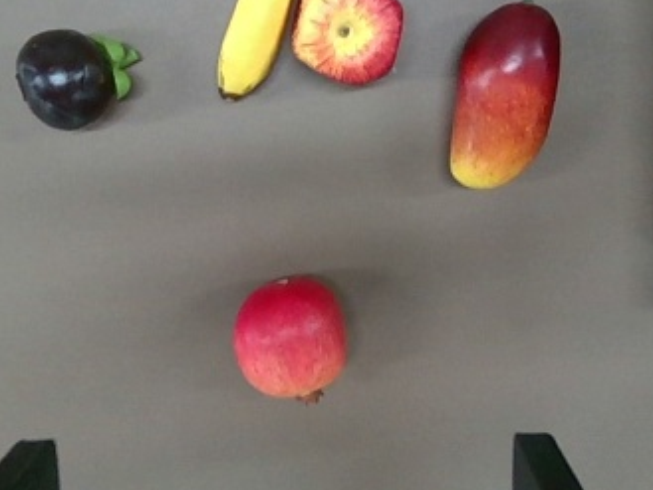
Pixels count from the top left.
How distant is the point at column 326, row 60 from the point at column 427, row 149 (millimetres)? 114 millimeters
How far is the point at column 644, row 415 from where the picture was taken (millimetres)? 600 millimeters
distance camera the point at column 86, row 90
Give it in millimetres. 465 millimeters
Taking 200 millimeters as the threshold, is the point at column 566, row 320 beyond it from the camera? Write 1 for yes and 0 for no. 1
Along the viewing direction, how far away is the point at column 326, row 60 (millimetres)? 450 millimeters
Quick sanity check: the point at column 205, row 225 more than 320 millimeters out from the camera? Write 1 for yes and 0 for no. 1
